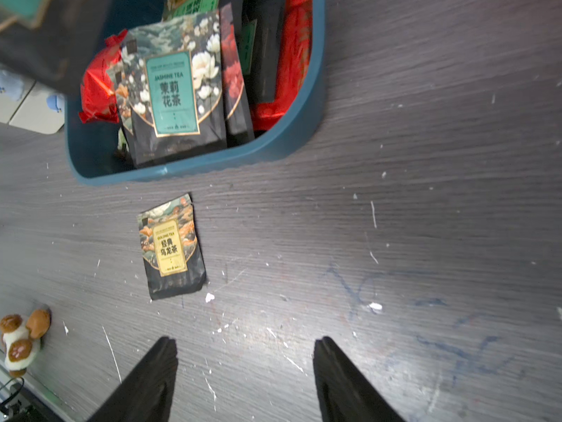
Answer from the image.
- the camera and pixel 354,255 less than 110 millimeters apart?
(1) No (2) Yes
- (1)
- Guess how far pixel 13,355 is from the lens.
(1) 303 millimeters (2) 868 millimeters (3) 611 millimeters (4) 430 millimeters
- (1)
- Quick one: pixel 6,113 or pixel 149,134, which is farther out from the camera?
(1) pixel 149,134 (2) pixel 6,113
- (2)
